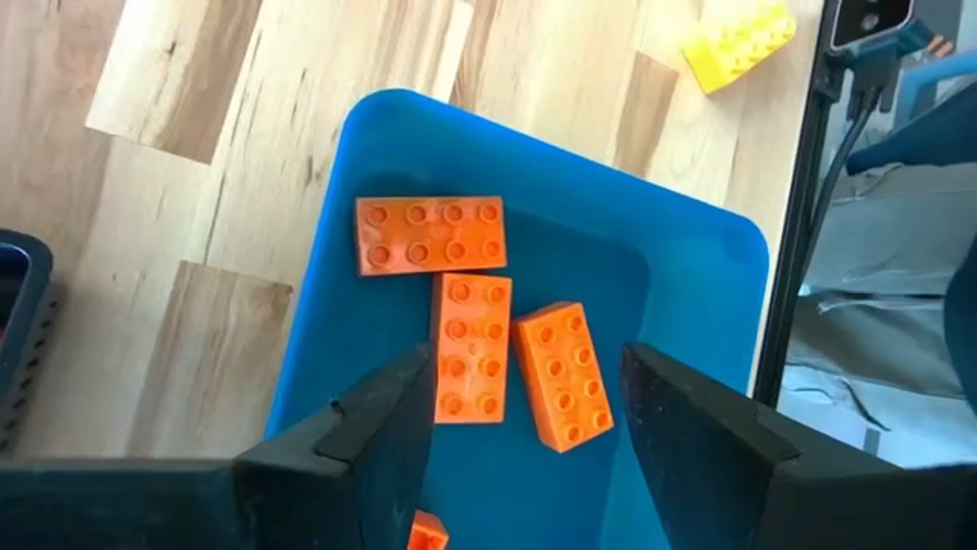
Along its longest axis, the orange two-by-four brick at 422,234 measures 6.2 cm.
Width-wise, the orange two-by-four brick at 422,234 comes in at 3.1 cm.
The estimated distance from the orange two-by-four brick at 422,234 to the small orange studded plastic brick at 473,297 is 3.5 cm.
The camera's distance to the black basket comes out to 13.7 cm.
